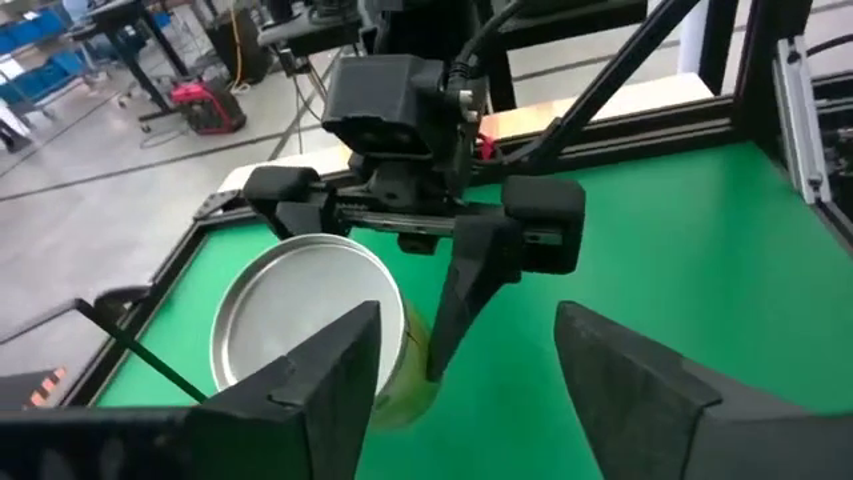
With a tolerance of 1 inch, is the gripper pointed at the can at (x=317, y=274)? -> no
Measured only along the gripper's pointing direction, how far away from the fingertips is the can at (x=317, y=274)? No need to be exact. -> 7 centimetres
